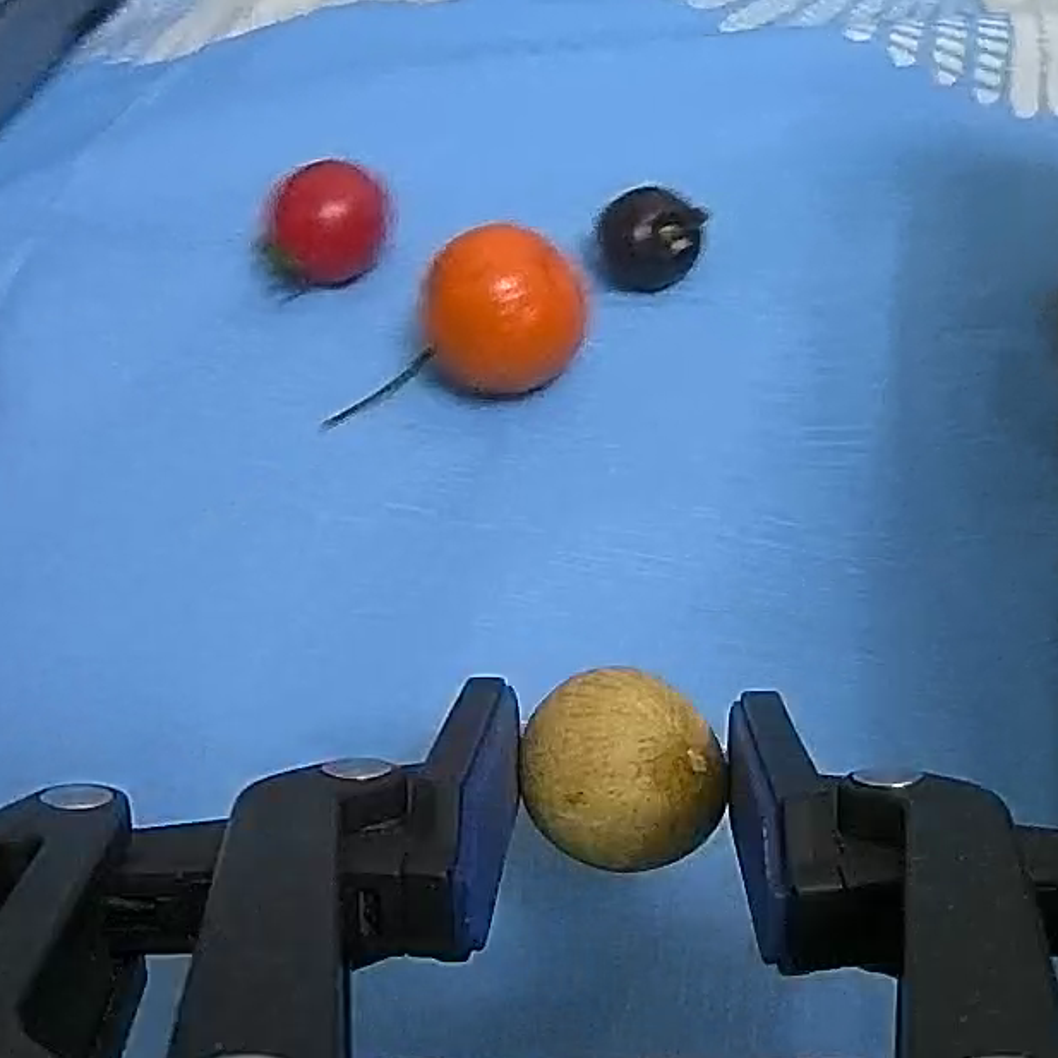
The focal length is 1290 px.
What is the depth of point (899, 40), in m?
0.42
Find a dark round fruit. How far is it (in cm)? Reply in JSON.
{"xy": [652, 240], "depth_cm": 31.9}
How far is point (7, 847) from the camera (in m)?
0.08
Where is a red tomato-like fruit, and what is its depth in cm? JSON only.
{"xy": [331, 223], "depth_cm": 31.6}
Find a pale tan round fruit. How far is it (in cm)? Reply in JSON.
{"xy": [623, 769], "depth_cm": 12.8}
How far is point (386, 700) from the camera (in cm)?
23.5
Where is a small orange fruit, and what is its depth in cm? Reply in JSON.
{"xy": [506, 309], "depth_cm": 28.3}
